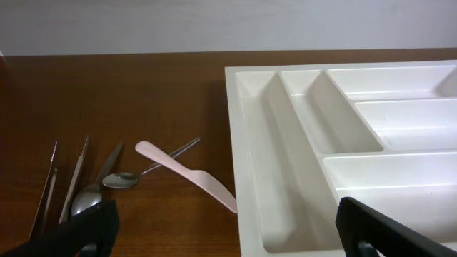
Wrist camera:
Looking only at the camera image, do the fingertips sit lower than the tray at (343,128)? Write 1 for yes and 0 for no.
1.

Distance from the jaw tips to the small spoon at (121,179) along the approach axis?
15.4 cm.

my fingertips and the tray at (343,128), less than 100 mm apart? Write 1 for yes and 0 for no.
0

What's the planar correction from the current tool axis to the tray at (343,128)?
16.7 cm to the right, then 7.5 cm down.

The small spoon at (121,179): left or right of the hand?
Left.

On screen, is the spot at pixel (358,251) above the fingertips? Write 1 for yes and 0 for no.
0.

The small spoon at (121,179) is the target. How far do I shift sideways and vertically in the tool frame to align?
13.0 cm to the left, then 10.6 cm down.

